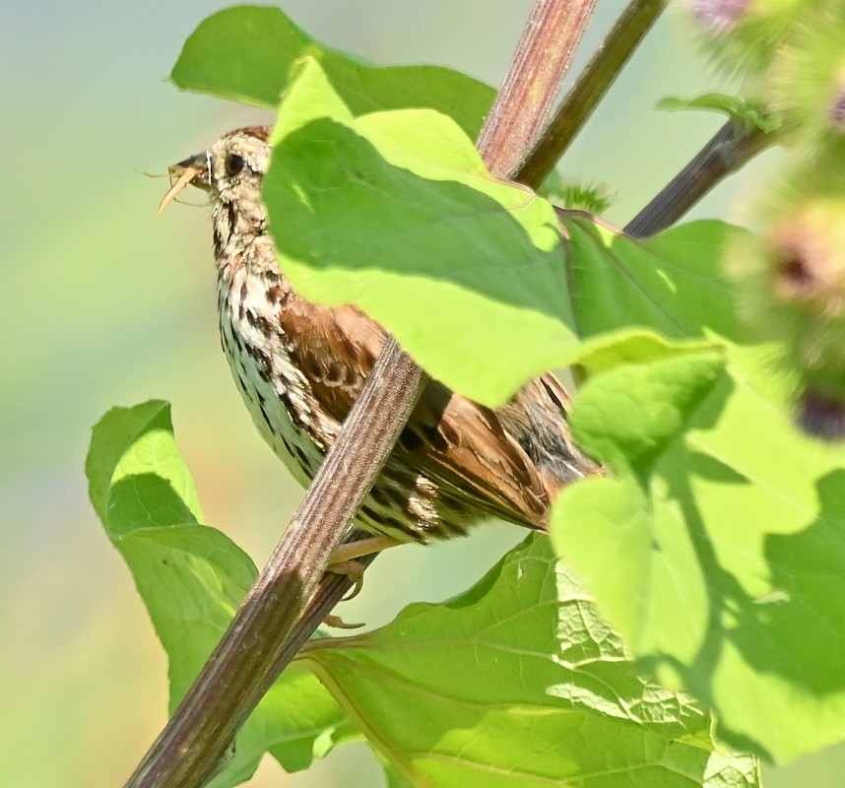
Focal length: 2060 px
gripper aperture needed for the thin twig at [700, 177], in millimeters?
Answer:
7 millimeters.
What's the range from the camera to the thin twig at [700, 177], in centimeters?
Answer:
43.9 centimeters.
